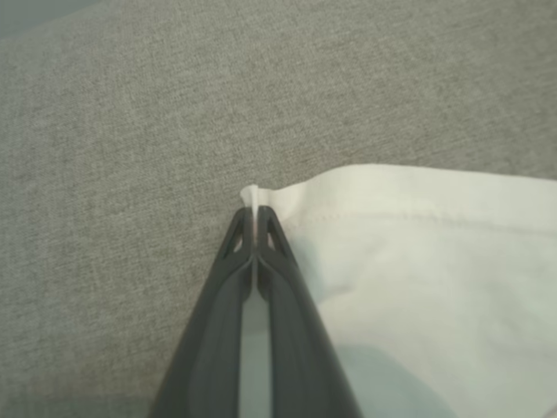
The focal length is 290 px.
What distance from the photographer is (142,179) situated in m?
0.102

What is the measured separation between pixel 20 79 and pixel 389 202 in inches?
6.74

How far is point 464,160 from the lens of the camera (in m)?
0.106

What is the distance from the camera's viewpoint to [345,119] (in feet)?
0.360

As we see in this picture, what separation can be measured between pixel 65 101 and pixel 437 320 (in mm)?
165

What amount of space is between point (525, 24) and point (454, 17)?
0.099ft

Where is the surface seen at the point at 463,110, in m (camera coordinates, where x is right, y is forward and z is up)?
(0.069, 0.111, 0.037)

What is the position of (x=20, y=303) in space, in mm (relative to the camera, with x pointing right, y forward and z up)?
(-93, 90, -35)

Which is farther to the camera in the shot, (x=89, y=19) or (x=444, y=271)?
(x=89, y=19)

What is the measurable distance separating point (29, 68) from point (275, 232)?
14.3 centimetres

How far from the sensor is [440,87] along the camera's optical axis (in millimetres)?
114

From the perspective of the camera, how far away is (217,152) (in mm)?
105

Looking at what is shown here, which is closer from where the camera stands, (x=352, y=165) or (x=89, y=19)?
(x=352, y=165)

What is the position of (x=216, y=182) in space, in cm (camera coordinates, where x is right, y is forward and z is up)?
(-2.3, 10.2, 1.0)

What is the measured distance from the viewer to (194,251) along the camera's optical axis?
0.315 ft

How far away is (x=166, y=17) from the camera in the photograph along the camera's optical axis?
0.412ft

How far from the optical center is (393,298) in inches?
3.70

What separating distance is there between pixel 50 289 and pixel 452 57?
0.179 metres

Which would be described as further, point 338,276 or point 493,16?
point 493,16

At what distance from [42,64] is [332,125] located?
0.139 meters

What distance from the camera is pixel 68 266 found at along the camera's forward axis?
94 mm
